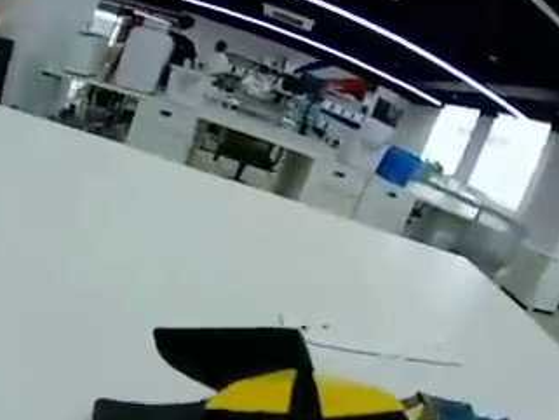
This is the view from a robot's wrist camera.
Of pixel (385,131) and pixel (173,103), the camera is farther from pixel (385,131).
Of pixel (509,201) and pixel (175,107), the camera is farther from pixel (509,201).
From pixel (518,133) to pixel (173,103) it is 18ft.
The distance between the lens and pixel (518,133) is 17ft.
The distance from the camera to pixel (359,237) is 3ft.
